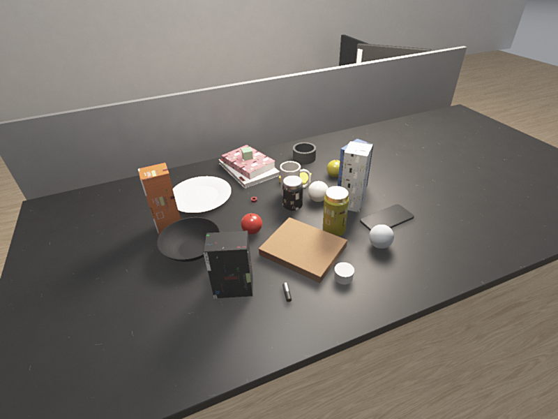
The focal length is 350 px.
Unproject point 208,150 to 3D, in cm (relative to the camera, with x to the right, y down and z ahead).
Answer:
(-29.5, -24.6, 146.6)

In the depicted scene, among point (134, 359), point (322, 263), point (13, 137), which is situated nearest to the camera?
point (134, 359)

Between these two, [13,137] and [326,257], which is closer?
[326,257]

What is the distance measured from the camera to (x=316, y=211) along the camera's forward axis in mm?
1135

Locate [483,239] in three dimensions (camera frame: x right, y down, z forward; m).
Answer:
(0.586, 0.085, 1.010)

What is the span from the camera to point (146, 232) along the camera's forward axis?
3.536 ft

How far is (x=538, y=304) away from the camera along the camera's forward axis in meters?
1.627

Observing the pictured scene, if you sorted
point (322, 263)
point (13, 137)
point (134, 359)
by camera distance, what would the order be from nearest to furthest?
point (134, 359)
point (322, 263)
point (13, 137)

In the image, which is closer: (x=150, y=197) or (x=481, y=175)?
(x=150, y=197)

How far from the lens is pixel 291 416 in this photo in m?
1.282

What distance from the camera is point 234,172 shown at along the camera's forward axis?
1.300m

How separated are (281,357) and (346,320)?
0.175m

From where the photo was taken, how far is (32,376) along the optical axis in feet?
2.399

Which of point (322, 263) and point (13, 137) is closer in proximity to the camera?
point (322, 263)

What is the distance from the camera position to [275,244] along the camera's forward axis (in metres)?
0.981

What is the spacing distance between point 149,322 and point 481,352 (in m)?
1.341

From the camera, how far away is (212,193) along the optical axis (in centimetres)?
122.3

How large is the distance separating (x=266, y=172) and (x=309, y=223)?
30.3 centimetres

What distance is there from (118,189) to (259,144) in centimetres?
60.1

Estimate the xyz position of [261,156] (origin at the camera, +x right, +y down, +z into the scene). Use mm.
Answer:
(-67, -199, 1328)

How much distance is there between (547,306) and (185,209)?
1.670 meters

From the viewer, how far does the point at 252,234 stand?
105.5 cm

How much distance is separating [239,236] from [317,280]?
24.1 centimetres
